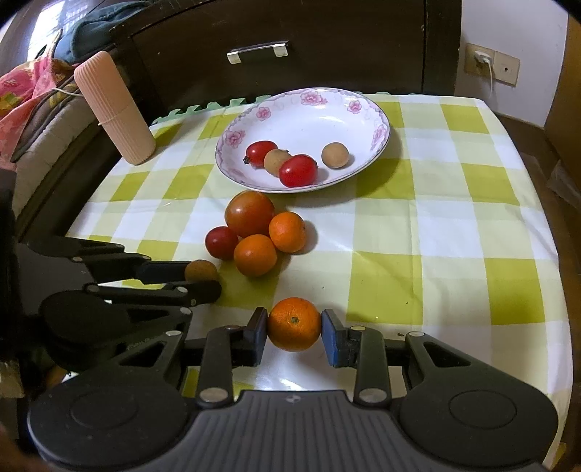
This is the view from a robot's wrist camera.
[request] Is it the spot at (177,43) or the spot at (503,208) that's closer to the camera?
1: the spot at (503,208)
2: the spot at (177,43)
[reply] 1
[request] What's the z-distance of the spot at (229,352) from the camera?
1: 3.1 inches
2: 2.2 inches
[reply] 1
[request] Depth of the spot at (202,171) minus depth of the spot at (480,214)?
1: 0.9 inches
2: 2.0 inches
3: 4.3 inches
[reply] 3
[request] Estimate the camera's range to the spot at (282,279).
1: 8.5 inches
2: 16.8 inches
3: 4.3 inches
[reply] 1
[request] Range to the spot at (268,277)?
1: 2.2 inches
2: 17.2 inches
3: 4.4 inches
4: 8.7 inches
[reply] 4
